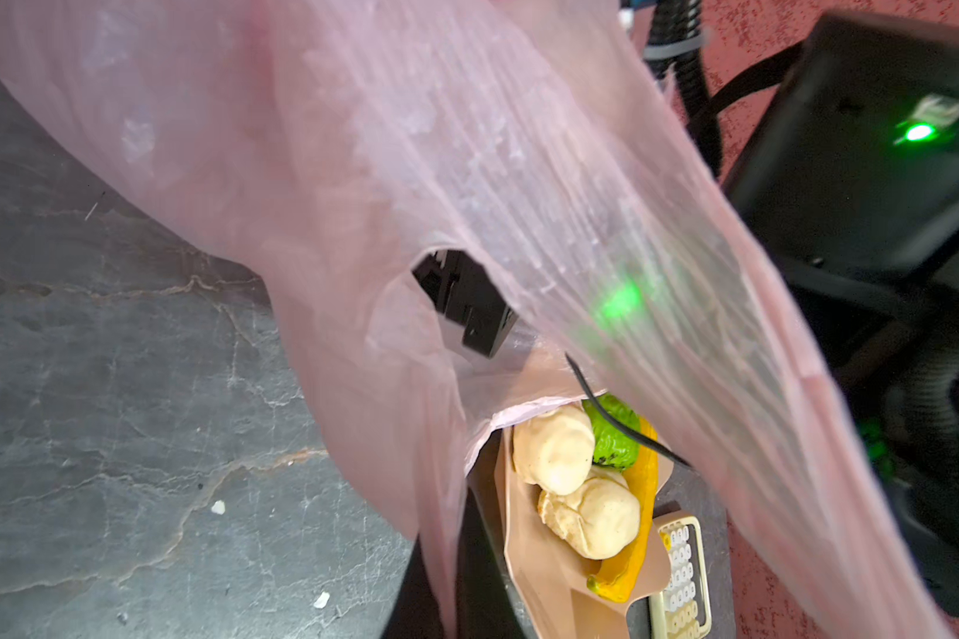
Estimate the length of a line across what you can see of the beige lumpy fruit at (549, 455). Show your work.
Physical size ~ 6.5 cm
Edge pixels: (515, 469), (594, 438)
Size in pixels = sqrt((594 - 515)**2 + (469 - 438)**2) = 85 px
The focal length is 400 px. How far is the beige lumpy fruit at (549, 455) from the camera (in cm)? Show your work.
Depth = focal length * physical size / size in pixels = 400 * 6.5 / 85 = 30.6 cm
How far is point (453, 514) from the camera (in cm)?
8.0
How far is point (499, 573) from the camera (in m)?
0.07
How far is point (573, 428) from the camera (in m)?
0.30
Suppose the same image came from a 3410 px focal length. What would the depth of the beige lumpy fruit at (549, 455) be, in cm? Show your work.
Depth = focal length * physical size / size in pixels = 3410 * 6.5 / 85 = 260.8 cm
